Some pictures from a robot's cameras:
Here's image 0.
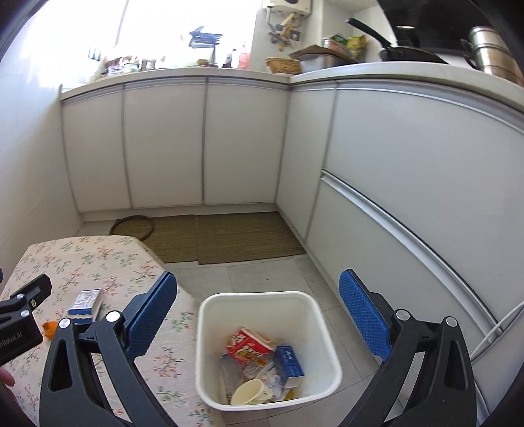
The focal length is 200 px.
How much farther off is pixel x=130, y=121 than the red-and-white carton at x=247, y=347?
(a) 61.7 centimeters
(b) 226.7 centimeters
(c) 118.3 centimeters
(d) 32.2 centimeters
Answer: (d) 32.2 centimeters
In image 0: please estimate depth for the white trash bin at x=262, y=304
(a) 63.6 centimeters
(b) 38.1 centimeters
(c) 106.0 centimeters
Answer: (b) 38.1 centimeters
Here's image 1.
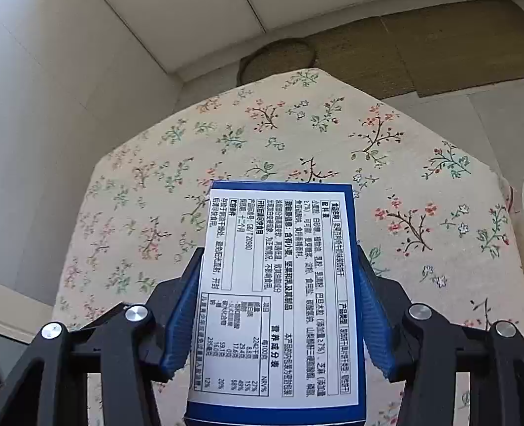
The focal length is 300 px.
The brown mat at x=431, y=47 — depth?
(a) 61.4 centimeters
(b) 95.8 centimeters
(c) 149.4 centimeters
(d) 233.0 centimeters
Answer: (a) 61.4 centimeters
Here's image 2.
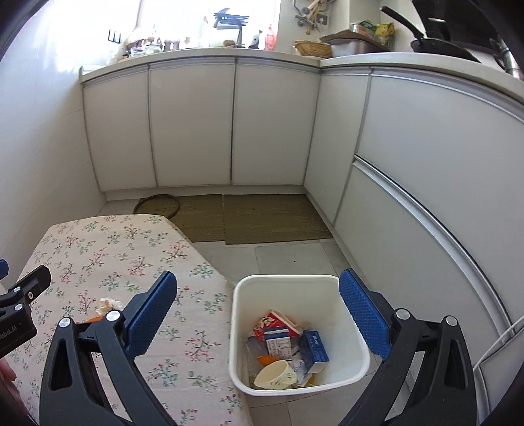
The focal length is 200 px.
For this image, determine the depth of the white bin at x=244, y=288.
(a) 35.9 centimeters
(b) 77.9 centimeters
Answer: (a) 35.9 centimeters
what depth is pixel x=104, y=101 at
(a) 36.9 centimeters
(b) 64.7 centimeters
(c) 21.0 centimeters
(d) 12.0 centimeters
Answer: (b) 64.7 centimeters
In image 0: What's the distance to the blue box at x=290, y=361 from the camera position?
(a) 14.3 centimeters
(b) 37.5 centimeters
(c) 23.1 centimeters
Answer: (b) 37.5 centimeters
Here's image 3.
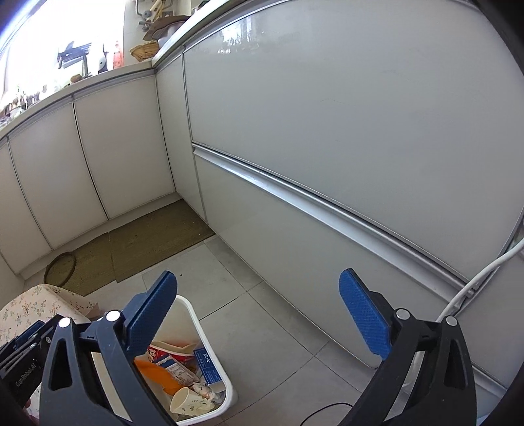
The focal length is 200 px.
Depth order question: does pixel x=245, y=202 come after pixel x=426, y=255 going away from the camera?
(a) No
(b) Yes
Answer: (b) Yes
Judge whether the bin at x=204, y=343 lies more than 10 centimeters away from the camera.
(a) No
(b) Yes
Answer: (b) Yes
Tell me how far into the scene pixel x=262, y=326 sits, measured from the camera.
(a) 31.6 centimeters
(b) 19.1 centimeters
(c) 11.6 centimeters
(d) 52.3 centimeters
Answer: (d) 52.3 centimeters
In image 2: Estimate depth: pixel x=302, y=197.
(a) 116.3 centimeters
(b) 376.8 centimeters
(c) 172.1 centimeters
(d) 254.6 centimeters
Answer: (a) 116.3 centimeters
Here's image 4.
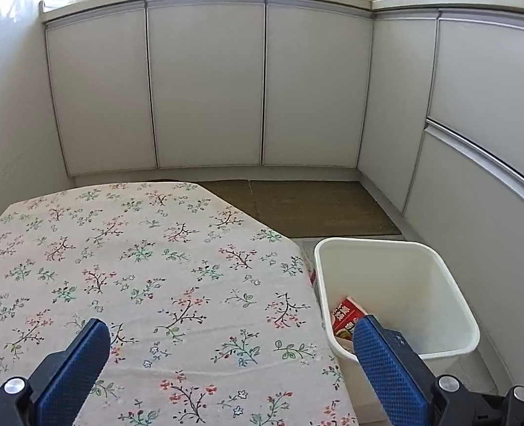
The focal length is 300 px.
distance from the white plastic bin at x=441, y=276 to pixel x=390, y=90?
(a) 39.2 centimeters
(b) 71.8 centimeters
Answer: (b) 71.8 centimeters
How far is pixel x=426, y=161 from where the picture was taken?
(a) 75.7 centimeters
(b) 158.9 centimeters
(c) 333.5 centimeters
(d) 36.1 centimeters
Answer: (a) 75.7 centimeters
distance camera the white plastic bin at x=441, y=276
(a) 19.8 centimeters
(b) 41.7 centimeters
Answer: (b) 41.7 centimeters
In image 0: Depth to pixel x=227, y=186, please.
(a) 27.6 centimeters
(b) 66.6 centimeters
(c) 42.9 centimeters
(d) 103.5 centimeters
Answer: (d) 103.5 centimeters
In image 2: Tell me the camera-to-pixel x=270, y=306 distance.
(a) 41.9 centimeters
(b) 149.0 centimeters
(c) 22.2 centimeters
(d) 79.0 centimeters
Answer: (a) 41.9 centimeters
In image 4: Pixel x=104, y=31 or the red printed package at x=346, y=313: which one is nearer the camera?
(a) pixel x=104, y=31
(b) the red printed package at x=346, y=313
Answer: (b) the red printed package at x=346, y=313
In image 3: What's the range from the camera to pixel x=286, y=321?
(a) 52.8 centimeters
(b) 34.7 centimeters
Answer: (a) 52.8 centimeters
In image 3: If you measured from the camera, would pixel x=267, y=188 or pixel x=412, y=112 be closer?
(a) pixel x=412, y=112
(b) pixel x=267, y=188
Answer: (a) pixel x=412, y=112
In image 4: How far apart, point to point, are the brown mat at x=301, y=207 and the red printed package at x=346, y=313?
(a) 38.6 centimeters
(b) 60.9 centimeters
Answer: (b) 60.9 centimeters
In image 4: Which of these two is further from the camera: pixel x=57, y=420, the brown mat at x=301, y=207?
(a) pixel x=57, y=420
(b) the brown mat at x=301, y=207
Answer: (b) the brown mat at x=301, y=207
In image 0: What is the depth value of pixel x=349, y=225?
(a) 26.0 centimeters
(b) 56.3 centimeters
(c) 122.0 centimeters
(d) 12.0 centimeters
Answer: (b) 56.3 centimeters
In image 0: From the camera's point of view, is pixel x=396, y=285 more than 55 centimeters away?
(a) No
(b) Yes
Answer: (a) No
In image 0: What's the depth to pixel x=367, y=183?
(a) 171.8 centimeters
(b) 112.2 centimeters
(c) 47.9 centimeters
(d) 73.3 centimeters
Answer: (c) 47.9 centimeters
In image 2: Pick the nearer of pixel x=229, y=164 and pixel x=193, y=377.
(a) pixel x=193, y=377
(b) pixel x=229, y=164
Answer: (a) pixel x=193, y=377
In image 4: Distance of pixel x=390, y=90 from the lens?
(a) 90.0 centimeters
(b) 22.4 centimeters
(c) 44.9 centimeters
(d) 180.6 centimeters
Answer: (a) 90.0 centimeters
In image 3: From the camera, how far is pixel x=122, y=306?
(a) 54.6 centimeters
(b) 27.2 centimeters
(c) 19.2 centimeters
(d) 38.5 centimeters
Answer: (a) 54.6 centimeters
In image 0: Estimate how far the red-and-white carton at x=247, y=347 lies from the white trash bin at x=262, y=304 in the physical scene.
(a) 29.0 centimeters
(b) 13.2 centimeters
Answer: (b) 13.2 centimeters
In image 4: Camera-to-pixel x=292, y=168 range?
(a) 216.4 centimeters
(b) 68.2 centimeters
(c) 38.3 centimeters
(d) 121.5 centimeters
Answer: (d) 121.5 centimeters
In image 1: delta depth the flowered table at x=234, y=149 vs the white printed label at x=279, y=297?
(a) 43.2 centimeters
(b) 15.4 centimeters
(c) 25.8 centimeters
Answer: (c) 25.8 centimeters
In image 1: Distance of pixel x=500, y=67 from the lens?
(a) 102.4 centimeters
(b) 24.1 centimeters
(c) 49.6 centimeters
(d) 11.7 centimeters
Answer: (c) 49.6 centimeters
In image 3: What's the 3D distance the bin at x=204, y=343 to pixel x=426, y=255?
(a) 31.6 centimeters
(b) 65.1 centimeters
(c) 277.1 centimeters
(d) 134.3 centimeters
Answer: (a) 31.6 centimeters
